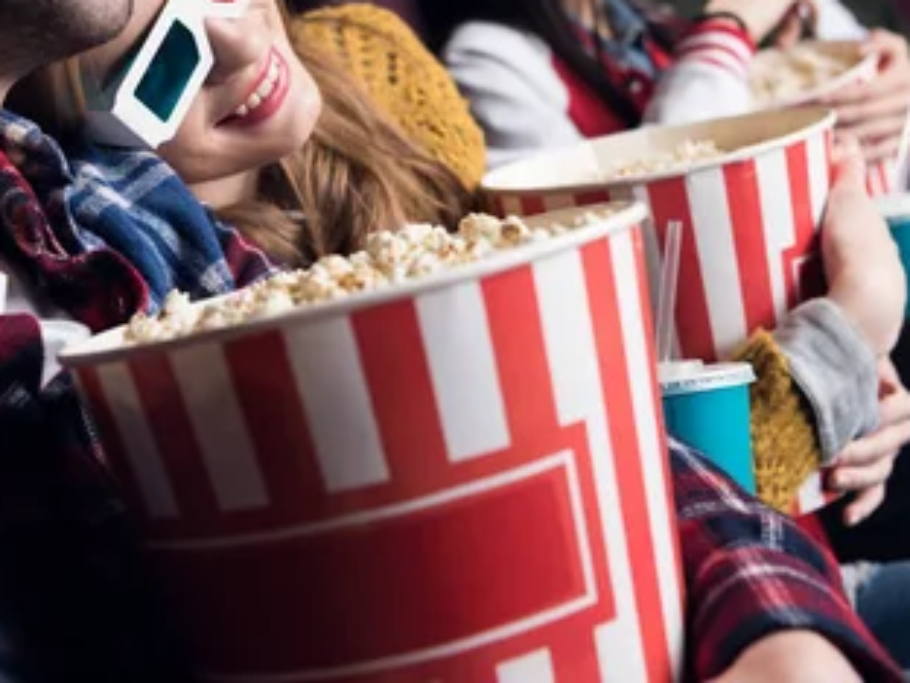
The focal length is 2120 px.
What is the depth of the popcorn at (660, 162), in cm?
140.4
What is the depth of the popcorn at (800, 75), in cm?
227.9
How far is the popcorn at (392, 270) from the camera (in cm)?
88.4
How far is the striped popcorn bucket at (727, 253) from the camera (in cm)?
129.8
